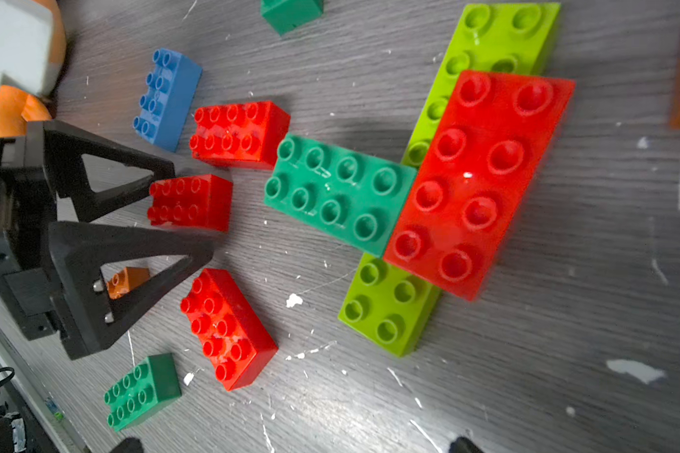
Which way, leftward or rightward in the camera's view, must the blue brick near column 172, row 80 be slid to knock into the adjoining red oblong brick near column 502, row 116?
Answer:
rightward
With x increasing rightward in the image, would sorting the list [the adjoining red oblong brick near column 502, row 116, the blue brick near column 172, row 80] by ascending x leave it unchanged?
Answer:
no
